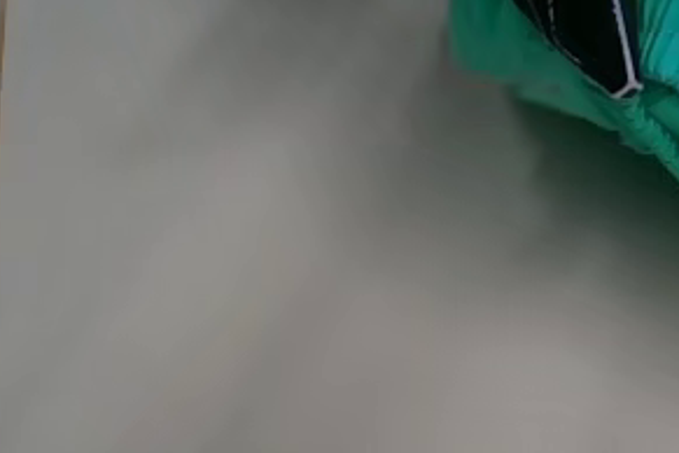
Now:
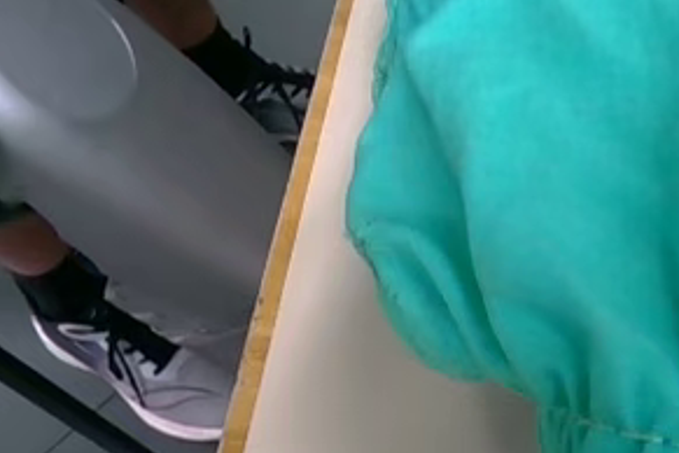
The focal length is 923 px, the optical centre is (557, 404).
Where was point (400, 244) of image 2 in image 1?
moved
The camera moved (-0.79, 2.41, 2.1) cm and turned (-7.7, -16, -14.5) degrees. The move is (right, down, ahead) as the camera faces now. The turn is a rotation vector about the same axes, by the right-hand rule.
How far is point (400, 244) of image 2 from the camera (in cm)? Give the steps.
Same point in image 1: it moved, so can't triangulate
Depth by eye ~ 8.7 cm
